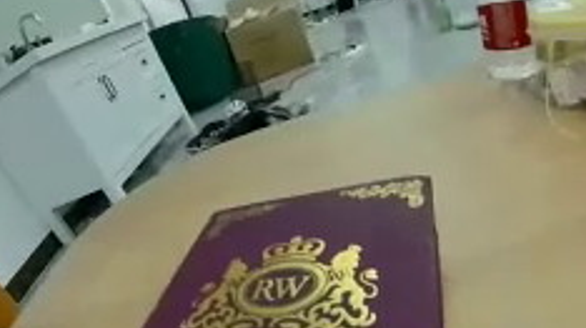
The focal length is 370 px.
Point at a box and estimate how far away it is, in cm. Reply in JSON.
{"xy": [266, 36], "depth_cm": 265.8}
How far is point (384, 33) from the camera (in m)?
2.847
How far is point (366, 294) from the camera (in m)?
0.153
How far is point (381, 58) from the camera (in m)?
2.279
